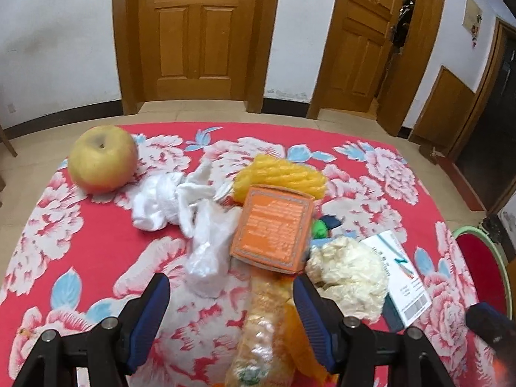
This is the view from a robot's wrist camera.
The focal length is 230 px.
Image-space vertical direction of the orange snack bag @ (264, 348) relative to the orange box @ (271, 229): up or down?
A. down
B. up
A
Does the orange box @ (271, 229) measure less than 20 mm in width?
A. No
B. Yes
A
